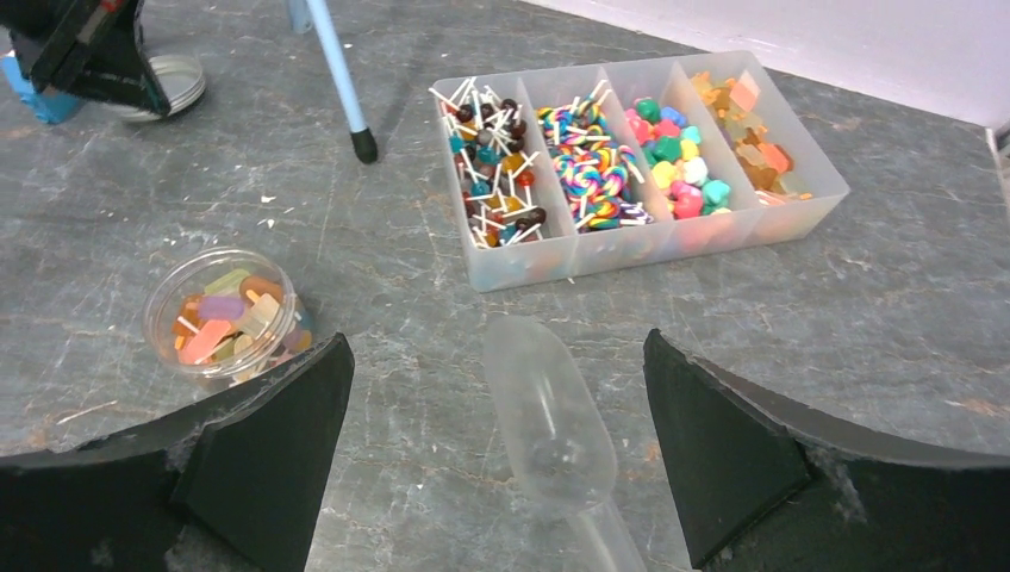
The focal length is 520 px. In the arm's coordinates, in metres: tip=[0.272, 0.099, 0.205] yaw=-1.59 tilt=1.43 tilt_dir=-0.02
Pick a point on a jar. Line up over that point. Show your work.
Jar: pixel (225, 316)
Going straight down, the gripper lands at: (482, 479)
Error right in the picture ≈ -0.164 m
Error up in the picture ≈ 0.087 m
Picture right, in the arm's axes = (cos(yaw), sin(yaw)) = (cos(-1.59), sin(-1.59)) = (-0.019, -1.000)
Picture up, in the arm's axes = (-sin(yaw), cos(yaw)) = (1.000, -0.019)
Move = error right × picture right + error up × picture up = -0.164 × (-0.019, -1.000) + 0.087 × (1.000, -0.019) = (0.090, 0.162) m
Target = tip + move = (0.272, 0.099) + (0.090, 0.162) = (0.362, 0.261) m
Length of the move = √(0.090² + 0.162²) = 0.185 m
Lined up before moving (within 0.02 m)? 0.185 ≥ 0.02, so no
